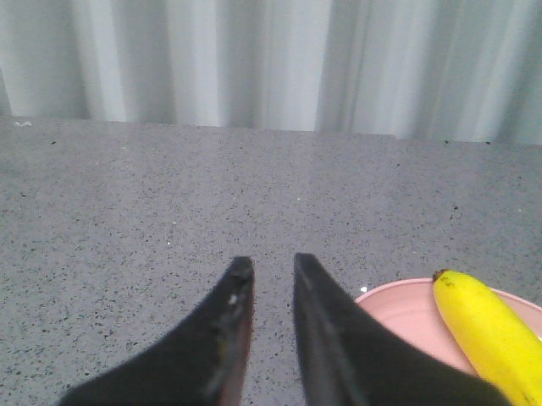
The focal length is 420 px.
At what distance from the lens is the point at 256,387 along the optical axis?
269mm

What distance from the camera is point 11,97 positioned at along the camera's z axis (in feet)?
2.05

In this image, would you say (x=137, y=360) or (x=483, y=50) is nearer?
(x=137, y=360)

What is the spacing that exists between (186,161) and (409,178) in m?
0.28

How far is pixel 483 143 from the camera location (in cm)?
64.9

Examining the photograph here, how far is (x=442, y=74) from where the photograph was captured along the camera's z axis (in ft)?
1.98

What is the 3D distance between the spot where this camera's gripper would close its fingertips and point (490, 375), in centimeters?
20.9

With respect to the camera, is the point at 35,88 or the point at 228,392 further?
the point at 35,88

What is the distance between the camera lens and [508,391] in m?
0.24

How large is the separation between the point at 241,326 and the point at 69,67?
2.090 ft

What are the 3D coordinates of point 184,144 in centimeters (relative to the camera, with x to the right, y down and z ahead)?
(-12.0, -5.8, 57.2)

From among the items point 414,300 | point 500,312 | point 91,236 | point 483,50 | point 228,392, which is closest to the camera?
point 228,392

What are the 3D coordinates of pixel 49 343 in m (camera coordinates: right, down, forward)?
(-0.151, 0.107, 0.286)

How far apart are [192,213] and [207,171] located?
0.09 metres

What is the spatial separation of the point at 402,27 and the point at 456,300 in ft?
1.35

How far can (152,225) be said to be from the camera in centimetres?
41.0

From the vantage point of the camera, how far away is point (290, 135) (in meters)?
0.62

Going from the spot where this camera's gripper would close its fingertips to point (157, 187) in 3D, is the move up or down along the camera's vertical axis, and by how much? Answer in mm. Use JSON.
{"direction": "up", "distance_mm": 32}

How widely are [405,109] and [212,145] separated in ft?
0.97

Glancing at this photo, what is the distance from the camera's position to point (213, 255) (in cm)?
37.9

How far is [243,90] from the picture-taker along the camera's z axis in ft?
2.06

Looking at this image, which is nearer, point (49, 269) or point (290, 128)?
point (49, 269)

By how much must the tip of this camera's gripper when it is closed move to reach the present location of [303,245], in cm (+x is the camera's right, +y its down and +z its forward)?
(3.1, 2.4, 28.2)

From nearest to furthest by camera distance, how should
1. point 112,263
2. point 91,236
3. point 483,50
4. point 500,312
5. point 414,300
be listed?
point 500,312 → point 414,300 → point 112,263 → point 91,236 → point 483,50

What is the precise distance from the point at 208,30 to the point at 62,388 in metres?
0.47

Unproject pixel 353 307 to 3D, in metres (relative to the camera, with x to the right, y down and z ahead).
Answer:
(0.016, 0.024, 0.083)

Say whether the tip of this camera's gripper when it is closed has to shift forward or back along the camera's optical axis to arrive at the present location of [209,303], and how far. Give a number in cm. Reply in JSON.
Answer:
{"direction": "back", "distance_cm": 3.1}
